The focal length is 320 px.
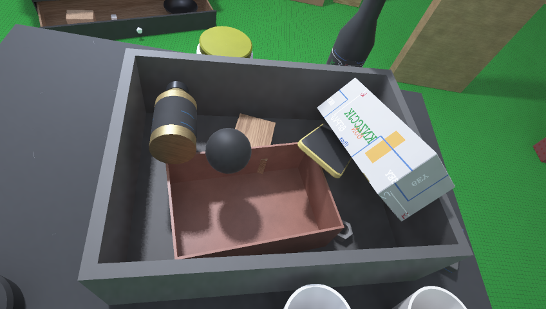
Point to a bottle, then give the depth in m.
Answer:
[174, 125], 0.371 m

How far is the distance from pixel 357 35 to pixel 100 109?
16.58 inches

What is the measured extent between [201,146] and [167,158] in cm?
12.3

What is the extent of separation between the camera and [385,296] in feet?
1.441

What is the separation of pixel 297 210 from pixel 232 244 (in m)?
0.108

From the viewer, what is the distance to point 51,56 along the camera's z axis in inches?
22.00

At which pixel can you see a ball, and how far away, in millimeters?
[228,150], 375 millimeters

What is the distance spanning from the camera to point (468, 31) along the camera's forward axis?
1.632 m

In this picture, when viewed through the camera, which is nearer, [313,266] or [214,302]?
[313,266]

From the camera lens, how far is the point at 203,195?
46.3 cm

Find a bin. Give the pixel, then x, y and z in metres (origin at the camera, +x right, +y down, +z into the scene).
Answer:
(251, 206), at (-0.031, 0.075, 0.468)

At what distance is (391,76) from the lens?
1.687 feet

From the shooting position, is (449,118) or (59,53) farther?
(449,118)

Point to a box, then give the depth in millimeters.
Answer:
(386,150), 371 millimeters

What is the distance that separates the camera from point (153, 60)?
0.443m

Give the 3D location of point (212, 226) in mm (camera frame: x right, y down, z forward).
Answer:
(-83, 98, 440)

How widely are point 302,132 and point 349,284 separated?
0.257 m

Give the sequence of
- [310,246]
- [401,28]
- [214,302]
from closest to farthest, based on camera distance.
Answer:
[214,302]
[310,246]
[401,28]

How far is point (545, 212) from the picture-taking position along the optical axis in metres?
1.579

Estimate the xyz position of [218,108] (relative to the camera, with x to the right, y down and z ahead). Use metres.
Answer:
(-0.090, -0.076, 0.537)

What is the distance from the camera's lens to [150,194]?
1.482ft
